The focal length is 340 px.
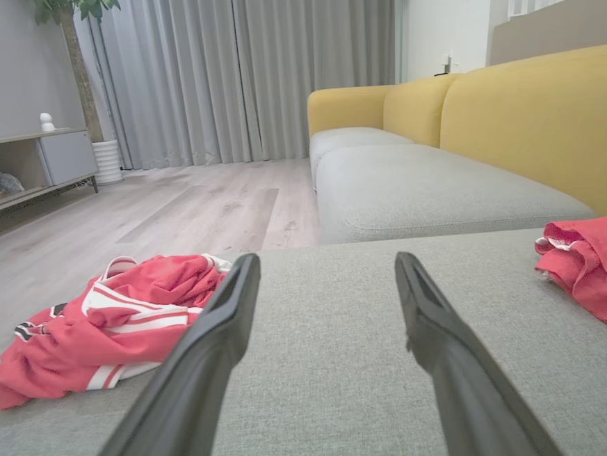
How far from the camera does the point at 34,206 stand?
2.534 meters

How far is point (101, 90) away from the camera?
3555mm

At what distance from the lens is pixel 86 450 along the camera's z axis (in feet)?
0.714

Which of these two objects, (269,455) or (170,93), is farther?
(170,93)

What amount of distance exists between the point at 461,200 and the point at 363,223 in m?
0.225

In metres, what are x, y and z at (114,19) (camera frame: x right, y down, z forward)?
(-1.812, -1.999, 3.361)

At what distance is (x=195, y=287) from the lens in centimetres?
34.5

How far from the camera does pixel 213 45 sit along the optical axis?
345.7 cm

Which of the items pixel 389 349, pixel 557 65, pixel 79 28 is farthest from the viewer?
pixel 79 28

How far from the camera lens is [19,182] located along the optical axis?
229.7 centimetres

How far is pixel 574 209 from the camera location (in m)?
0.664

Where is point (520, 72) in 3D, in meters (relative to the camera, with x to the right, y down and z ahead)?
(0.683, -0.493, 1.023)

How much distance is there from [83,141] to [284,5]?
2.226m

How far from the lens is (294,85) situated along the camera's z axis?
3584 mm

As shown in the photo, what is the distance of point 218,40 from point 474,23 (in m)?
2.519

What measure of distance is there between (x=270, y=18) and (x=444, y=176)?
10.643ft

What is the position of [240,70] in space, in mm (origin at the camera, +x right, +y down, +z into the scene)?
(-637, -1598, 3533)

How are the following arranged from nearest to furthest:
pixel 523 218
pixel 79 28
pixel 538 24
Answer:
1. pixel 523 218
2. pixel 538 24
3. pixel 79 28

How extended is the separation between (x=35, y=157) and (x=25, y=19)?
1194 millimetres

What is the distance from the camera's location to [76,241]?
5.785 ft

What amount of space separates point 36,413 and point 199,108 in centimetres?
376.6

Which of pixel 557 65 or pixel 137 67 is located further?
pixel 137 67

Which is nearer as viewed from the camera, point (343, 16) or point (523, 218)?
point (523, 218)
